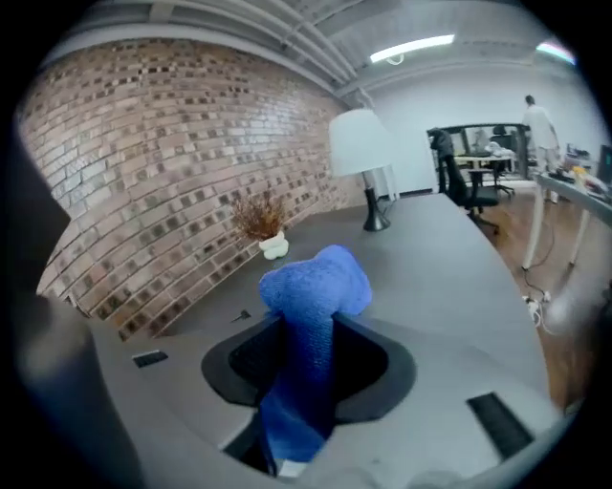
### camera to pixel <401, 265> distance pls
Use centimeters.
27.3

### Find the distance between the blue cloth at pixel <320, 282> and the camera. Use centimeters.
9.3

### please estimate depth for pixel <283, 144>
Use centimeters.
95.4

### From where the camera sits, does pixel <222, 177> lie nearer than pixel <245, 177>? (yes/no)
yes

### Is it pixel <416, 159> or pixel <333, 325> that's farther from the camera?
pixel <416, 159>

